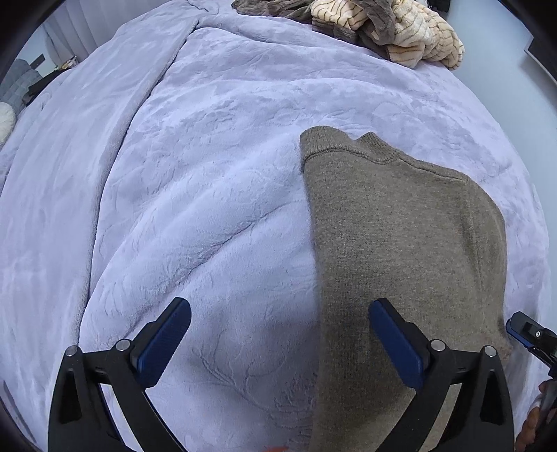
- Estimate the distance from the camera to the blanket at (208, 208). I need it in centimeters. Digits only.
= 16.2
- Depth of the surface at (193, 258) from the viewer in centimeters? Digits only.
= 15.7
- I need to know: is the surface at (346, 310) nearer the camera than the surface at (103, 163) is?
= yep
